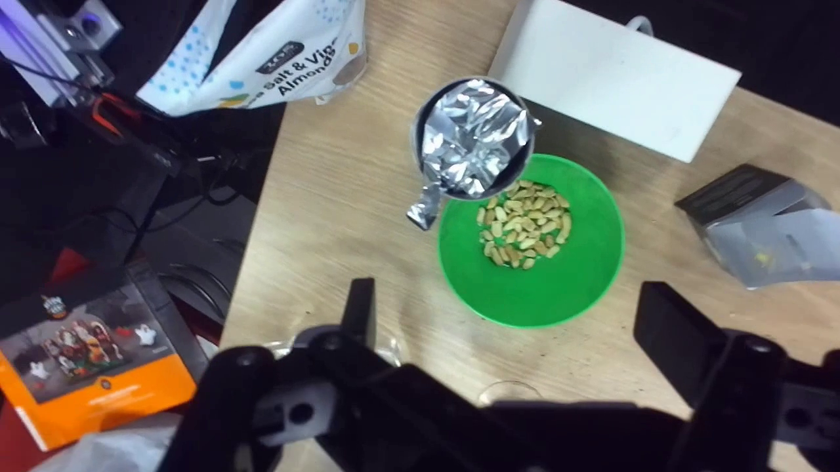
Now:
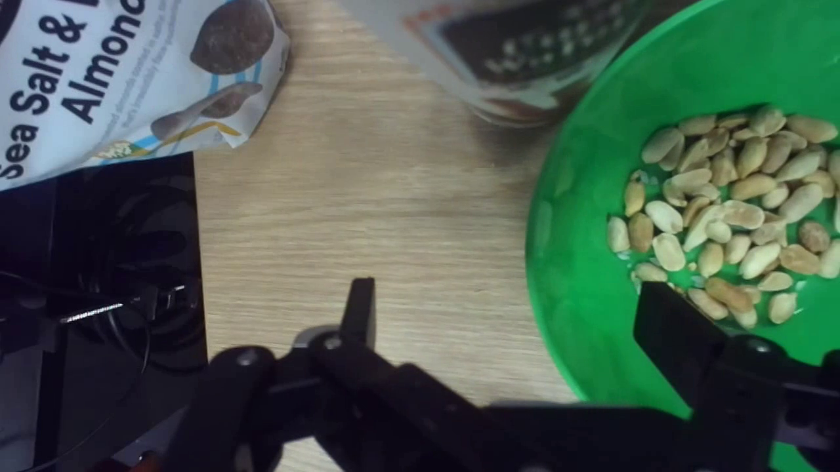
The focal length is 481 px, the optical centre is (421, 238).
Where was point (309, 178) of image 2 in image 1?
[350, 134]
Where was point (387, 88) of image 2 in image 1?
[405, 109]
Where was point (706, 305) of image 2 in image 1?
[502, 254]
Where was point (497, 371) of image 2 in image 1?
[407, 255]
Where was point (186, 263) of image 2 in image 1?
[257, 147]
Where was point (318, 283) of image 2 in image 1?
[335, 186]
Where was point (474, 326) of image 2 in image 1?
[404, 232]
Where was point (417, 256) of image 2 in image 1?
[390, 192]
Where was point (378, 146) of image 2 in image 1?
[390, 134]
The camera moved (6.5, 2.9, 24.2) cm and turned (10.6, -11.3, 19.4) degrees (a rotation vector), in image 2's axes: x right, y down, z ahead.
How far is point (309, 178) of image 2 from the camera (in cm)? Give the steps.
Same point in image 1: (350, 134)
Lens distortion: small
Without the rotation = (350, 134) rotated by (-10.6, 11.3, -19.4) degrees = (430, 237)
Shift in x = 430 - 309 = 121 px
Pixels from centre = 430 - 421 = 9 px
Depth = (focal length * move right - pixels from centre * move ahead) / shift = (481 * 6.5 - 9 * 24.2) / 121 = (3126.5 - 217.8) / 121 = 2908.7 / 121 = 24.0 cm
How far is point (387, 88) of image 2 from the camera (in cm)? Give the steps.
Same point in image 1: (405, 109)
Lens distortion: small
Without the rotation = (405, 109) rotated by (-10.6, 11.3, -19.4) degrees = (472, 196)
Shift in y = 196 - 88 = 108 px
Pixels from centre = 196 - 238 = -42 px
Depth = (focal length * move down - pixels from centre * move ahead) / shift = (481 * 2.9 - (-42) * 24.2) / 108 = (1394.9 - (-1016.4)) / 108 = 2411.3 / 108 = 22.3 cm
